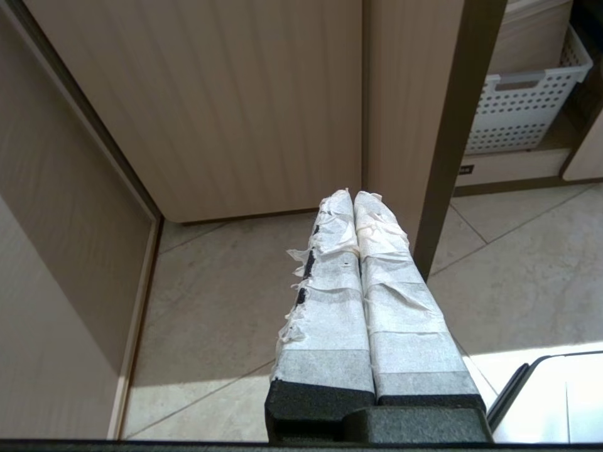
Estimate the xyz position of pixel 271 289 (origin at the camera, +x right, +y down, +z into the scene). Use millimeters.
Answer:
(-61, 130, 834)

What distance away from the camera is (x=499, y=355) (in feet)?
2.318

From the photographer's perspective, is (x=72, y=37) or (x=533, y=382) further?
(x=72, y=37)

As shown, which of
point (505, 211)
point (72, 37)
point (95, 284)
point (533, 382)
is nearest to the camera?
point (533, 382)

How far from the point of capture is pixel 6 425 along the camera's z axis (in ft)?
1.572

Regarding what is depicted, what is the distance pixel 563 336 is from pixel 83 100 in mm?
920

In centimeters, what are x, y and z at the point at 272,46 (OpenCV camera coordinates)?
(-3.9, -25.1, 57.4)

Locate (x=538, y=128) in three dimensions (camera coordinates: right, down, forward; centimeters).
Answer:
(49.2, -20.3, 82.4)

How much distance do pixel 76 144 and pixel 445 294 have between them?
0.709 m

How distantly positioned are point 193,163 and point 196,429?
1.522ft

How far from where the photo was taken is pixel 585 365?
449 millimetres

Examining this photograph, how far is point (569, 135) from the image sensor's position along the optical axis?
0.844 meters

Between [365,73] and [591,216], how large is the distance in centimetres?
61.5

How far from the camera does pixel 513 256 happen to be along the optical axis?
0.816 meters

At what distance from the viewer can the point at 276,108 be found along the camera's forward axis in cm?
66.3

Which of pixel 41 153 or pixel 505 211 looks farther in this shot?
pixel 505 211

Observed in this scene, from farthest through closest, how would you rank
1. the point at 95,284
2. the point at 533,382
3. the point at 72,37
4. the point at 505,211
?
1. the point at 505,211
2. the point at 95,284
3. the point at 72,37
4. the point at 533,382

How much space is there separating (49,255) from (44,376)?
162 mm

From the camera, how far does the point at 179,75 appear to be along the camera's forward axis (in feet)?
1.980

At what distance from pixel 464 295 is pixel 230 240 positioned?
50.5cm

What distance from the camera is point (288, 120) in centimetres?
68.6

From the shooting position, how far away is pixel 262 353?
0.759 m

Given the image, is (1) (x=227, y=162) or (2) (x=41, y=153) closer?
(2) (x=41, y=153)
